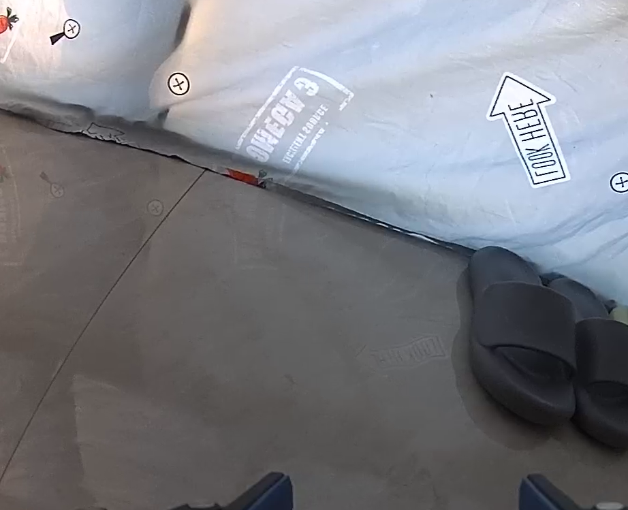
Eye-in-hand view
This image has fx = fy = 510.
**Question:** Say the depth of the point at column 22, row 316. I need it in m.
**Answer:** 0.371 metres

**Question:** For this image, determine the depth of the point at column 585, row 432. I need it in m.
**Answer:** 0.439 metres

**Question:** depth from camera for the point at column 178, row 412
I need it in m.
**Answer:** 0.345 metres

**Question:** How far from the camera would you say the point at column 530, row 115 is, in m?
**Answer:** 0.513 metres

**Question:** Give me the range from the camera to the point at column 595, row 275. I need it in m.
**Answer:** 0.628 metres

